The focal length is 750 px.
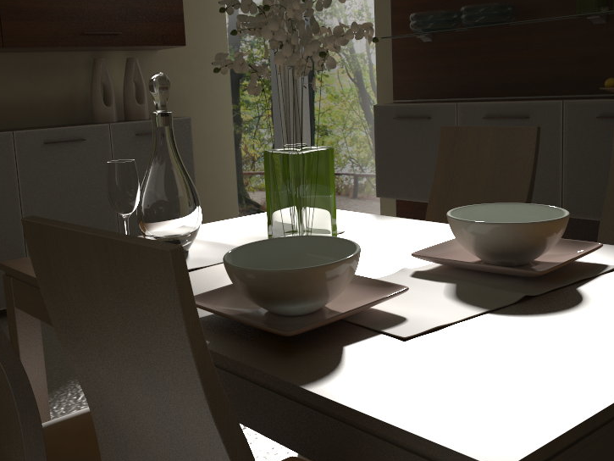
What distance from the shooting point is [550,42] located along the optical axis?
402cm

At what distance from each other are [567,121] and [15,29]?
9.43 feet

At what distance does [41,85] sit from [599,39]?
3.10m

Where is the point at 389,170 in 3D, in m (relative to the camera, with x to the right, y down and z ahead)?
(0.50, -0.36, 4.55)

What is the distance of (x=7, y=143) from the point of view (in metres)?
3.97

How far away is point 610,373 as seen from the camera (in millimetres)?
988

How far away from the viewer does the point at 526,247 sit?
1436 mm

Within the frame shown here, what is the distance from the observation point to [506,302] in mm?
1292

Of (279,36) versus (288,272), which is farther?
(279,36)

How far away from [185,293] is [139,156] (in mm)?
3875

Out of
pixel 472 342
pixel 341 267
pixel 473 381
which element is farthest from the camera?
pixel 341 267

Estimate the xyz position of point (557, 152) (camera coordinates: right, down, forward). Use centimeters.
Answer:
(122, -38, 372)

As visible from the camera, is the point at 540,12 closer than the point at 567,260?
No

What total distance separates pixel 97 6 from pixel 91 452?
11.0 feet

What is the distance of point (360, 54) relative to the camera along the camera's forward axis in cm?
525

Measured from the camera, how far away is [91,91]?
14.6ft

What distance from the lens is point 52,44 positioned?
407 centimetres

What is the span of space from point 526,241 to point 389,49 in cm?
367

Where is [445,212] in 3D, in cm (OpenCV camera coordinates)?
(45, -6, 245)

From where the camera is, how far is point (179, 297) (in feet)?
2.55

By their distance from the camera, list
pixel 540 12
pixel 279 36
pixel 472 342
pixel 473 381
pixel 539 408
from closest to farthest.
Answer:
pixel 539 408, pixel 473 381, pixel 472 342, pixel 279 36, pixel 540 12

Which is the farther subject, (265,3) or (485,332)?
(265,3)

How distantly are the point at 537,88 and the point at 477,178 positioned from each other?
197cm
